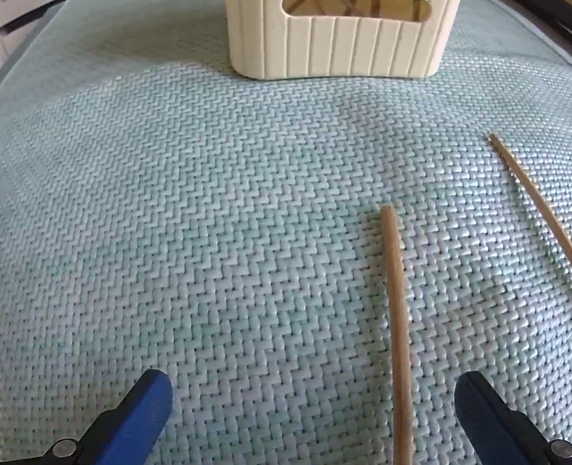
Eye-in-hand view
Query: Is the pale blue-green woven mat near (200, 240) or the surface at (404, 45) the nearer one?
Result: the pale blue-green woven mat near (200, 240)
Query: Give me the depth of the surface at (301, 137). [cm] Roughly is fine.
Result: 20 centimetres
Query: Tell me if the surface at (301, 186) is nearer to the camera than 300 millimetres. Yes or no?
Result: yes
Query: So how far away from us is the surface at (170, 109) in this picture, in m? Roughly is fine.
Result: 0.22 metres
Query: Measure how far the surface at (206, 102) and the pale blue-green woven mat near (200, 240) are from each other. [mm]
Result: 109 millimetres
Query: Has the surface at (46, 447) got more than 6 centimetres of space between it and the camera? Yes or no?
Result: yes
